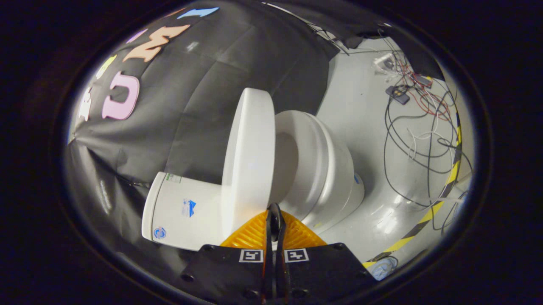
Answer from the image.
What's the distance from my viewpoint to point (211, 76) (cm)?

46.5cm.

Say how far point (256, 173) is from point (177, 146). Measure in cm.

64.2cm.

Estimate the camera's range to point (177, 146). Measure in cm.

56.8cm.

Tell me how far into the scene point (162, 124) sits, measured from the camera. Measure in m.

0.483m.

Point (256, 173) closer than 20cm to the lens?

Yes.

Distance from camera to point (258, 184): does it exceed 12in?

No.

